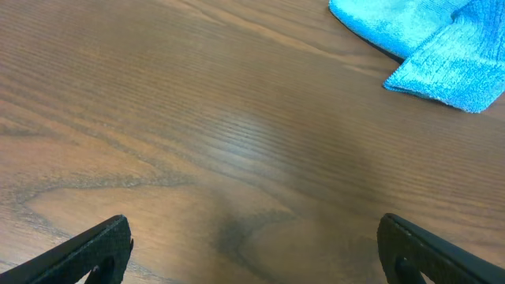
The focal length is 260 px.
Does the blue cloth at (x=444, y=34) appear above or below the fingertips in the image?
above
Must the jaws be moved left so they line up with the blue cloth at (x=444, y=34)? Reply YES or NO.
NO
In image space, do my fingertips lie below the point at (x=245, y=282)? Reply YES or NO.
NO
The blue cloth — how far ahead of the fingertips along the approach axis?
23.7 centimeters
